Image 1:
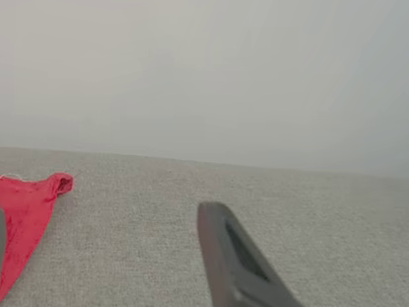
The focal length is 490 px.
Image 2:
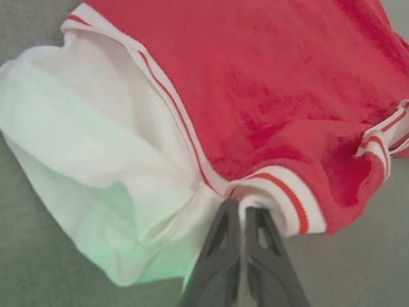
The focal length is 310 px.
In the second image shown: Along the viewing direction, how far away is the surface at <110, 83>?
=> 139 millimetres
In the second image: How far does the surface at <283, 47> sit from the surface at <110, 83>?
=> 125 millimetres
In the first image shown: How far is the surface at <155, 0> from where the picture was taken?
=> 511 millimetres
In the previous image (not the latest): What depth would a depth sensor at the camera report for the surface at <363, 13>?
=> 582 millimetres
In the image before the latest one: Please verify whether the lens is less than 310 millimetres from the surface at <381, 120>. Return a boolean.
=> false
